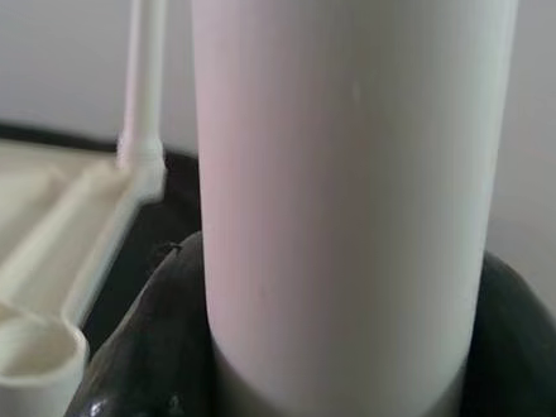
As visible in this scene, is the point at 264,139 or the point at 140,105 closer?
the point at 264,139

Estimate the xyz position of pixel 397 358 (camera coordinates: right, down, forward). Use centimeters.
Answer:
(1.3, 1.7, 5.8)

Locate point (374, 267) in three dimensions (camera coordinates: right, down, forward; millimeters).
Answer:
(10, 6, 55)

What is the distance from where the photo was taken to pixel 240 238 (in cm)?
5.8

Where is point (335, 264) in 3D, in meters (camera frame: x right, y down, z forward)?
(0.006, 0.006, 0.055)

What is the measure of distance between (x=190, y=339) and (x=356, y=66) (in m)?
0.037

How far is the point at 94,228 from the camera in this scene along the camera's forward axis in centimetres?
49.3

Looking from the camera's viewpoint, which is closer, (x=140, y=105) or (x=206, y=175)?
(x=206, y=175)

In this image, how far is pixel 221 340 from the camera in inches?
2.48

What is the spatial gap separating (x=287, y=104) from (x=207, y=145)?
0.012 metres

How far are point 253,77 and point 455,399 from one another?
46mm

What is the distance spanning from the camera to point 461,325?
0.200 ft

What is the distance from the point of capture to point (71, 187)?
1.741 ft

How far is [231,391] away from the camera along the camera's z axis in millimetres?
64

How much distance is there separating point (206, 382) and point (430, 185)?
0.116ft

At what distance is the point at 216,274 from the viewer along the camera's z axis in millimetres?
62

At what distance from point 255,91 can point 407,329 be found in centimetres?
3.1

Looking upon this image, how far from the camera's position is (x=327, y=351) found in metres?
0.057

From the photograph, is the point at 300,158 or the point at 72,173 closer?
the point at 300,158

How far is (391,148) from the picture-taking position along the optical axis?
5.3 centimetres

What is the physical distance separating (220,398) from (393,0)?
0.168 feet
